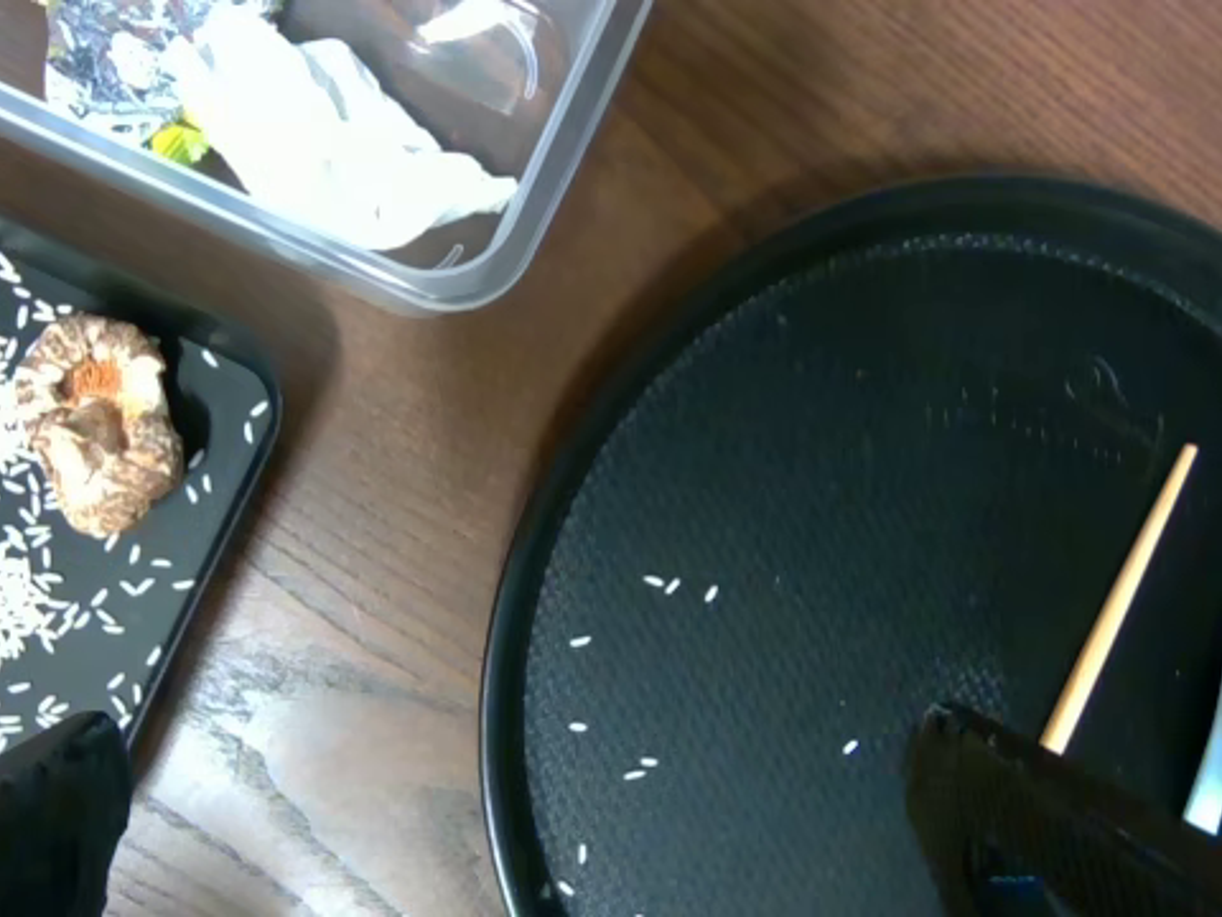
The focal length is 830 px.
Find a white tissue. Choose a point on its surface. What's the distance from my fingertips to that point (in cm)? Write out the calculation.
Where the fingertips would meet: pixel (513, 752), depth ≈ 9.5 cm
White tissue: pixel (342, 166), depth ≈ 24.5 cm
Ahead = object depth - fingertip depth = 24.5 - 9.5 = 15.0 cm
Right of the fingertips ≈ -5.2 cm
Down from the fingertips ≈ -12.1 cm
Distance = √(ahead² + right² + down²) = √(15.0² + (-5.2)² + (-12.1)²) = 20.0 cm
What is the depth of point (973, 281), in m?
0.293
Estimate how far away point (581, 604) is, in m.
0.275
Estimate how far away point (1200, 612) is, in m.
0.304
